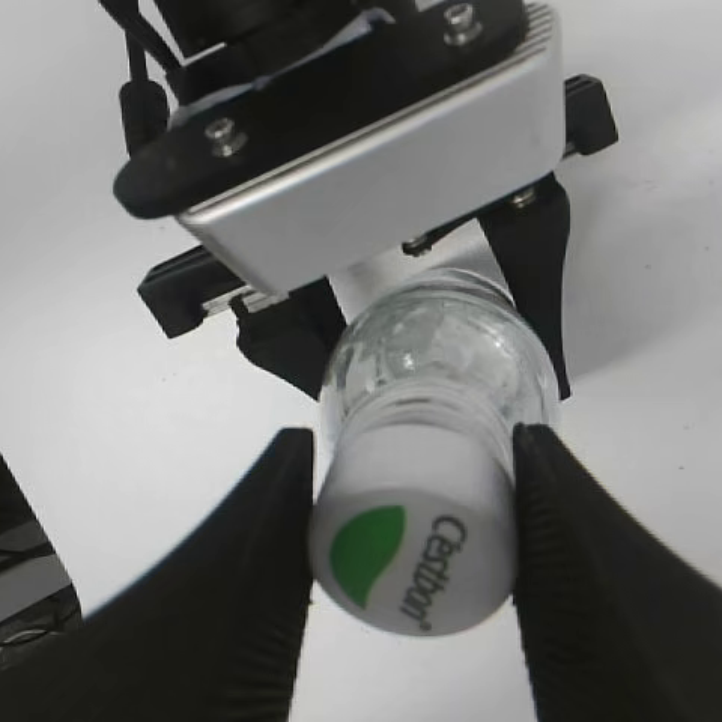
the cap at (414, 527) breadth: 3 centimeters
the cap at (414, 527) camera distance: 10 centimeters
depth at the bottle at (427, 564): 10 centimeters
